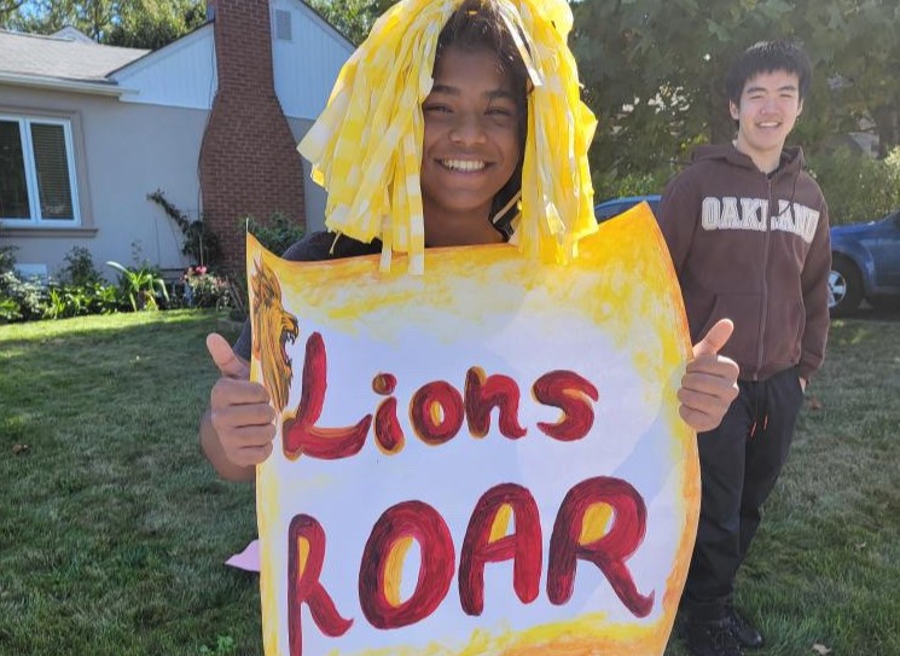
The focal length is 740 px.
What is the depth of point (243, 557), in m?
2.971
